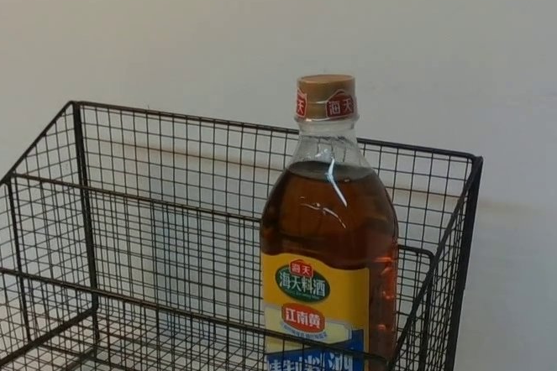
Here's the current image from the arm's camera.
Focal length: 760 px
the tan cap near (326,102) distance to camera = 430 mm.
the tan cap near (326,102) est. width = 33 mm.
